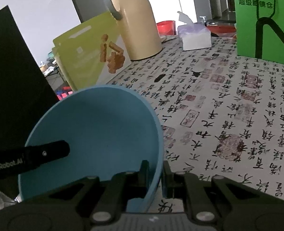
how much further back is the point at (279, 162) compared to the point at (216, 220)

163 millimeters

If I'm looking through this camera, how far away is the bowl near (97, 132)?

192 millimeters

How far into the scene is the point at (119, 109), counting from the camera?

173 millimeters

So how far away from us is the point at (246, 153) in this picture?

246 millimeters

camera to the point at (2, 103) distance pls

268 millimeters

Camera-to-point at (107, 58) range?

515 millimeters

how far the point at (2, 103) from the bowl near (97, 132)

243 millimeters

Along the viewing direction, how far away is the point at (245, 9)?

363 millimeters

